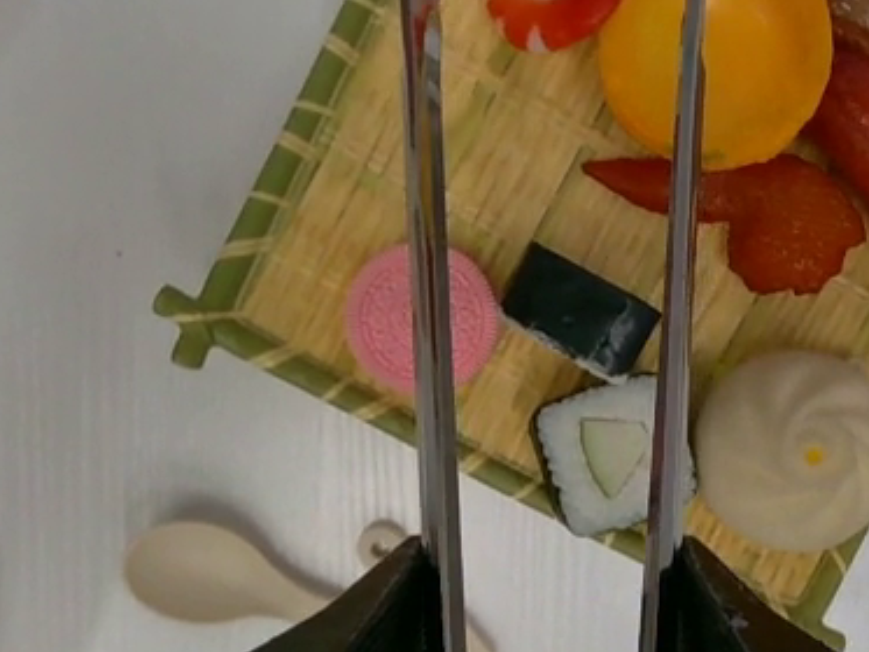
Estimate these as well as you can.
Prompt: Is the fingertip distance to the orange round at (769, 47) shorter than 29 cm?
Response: Yes.

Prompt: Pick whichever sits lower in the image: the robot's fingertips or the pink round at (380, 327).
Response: The robot's fingertips.

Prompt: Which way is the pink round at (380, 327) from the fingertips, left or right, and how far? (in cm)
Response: Left 5.1 cm.

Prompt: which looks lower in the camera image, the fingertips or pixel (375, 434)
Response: The fingertips.

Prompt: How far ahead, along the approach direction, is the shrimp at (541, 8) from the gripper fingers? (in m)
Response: Around 0.162 m.

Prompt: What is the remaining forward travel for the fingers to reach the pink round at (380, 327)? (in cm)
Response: Around 11.1 cm.

